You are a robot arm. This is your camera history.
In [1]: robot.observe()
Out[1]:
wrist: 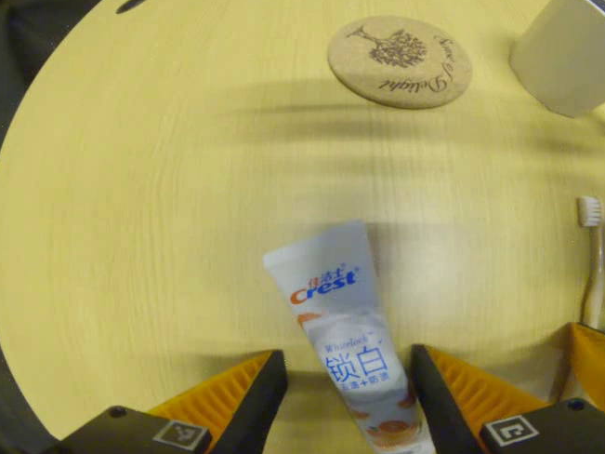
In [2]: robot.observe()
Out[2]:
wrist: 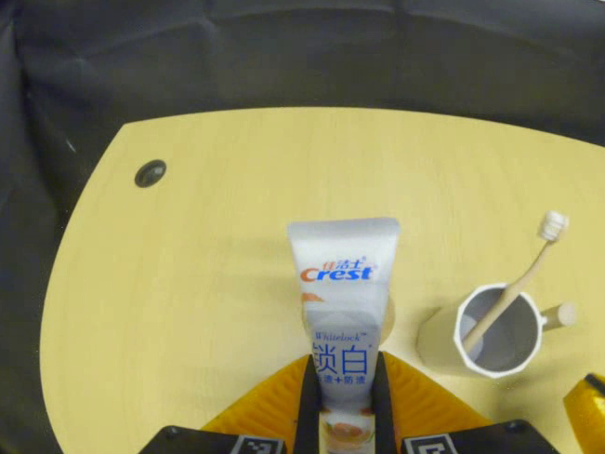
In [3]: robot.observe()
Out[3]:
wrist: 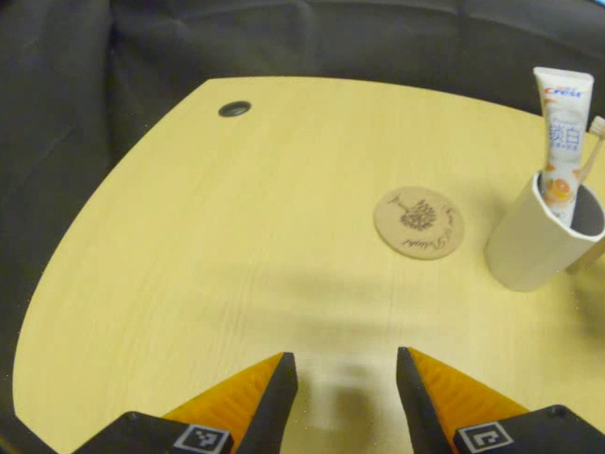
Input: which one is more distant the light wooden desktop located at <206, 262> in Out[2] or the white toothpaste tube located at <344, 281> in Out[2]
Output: The light wooden desktop.
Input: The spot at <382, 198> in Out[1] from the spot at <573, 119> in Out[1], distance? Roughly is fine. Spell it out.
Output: Twelve centimetres.
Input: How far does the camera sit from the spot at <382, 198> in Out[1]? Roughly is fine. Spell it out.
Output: Ten centimetres.
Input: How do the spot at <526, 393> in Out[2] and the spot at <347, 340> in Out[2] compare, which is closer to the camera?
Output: The spot at <347, 340> in Out[2].
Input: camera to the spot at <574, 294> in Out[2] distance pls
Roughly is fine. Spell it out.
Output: Twenty-six centimetres.
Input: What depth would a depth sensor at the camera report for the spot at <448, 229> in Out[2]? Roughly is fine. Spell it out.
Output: Thirty-two centimetres.
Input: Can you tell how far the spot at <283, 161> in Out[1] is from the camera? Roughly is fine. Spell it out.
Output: Eleven centimetres.
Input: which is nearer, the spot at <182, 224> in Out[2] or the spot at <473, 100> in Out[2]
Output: The spot at <182, 224> in Out[2].
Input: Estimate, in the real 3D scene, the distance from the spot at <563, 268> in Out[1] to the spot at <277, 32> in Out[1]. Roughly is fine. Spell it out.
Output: Eighteen centimetres.
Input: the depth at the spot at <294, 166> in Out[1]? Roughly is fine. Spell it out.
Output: Eleven centimetres.
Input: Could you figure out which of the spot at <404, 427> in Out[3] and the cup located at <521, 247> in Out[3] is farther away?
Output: The cup located at <521, 247> in Out[3].
